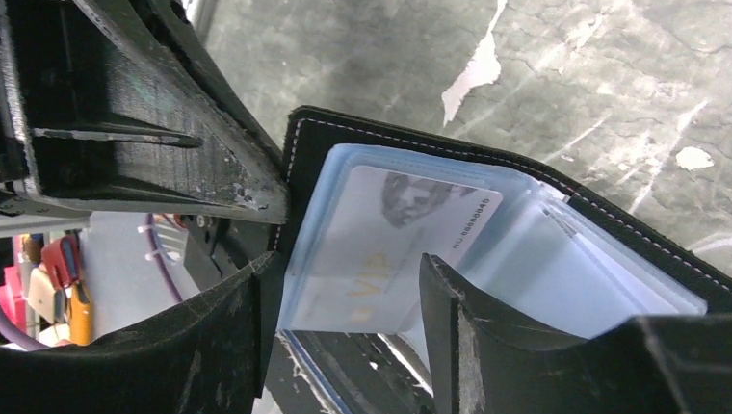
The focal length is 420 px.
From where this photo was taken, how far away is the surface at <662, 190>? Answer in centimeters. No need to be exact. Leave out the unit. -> 13
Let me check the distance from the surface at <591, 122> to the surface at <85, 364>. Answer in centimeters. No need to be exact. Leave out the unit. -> 15
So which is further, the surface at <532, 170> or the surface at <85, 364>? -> surface at <532, 170>
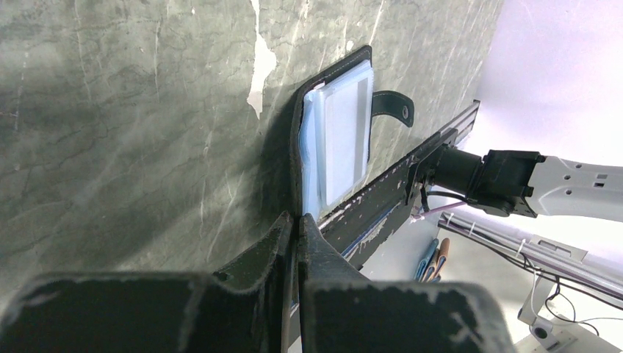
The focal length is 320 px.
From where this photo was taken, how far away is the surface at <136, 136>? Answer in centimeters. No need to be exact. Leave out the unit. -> 12
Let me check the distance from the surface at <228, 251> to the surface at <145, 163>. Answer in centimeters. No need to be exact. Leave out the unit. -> 8
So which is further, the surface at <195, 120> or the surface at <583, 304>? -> surface at <583, 304>
